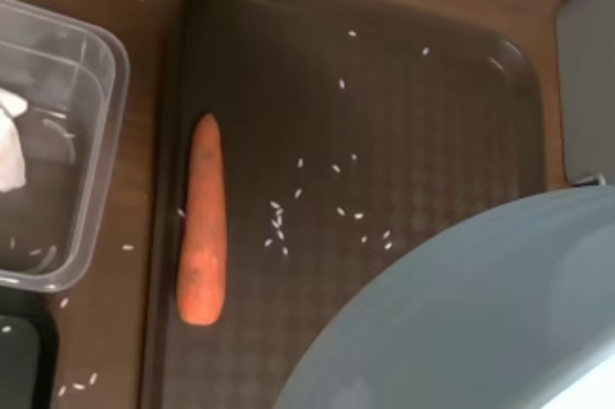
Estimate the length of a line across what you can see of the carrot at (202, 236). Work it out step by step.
Physical span ≈ 13.5 cm
Edge pixels: (202, 116), (202, 324)
Span in the image = 324 - 116 = 208 px
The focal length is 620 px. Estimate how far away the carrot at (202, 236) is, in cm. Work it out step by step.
Distance = focal length × physical span / span in the image = 620 × 13.5 / 208 = 40.2 cm
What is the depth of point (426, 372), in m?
0.066
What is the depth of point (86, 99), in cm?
34.8
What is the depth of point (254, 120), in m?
0.419
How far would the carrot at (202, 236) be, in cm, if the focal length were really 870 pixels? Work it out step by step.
Distance = focal length × physical span / span in the image = 870 × 13.5 / 208 = 56.5 cm
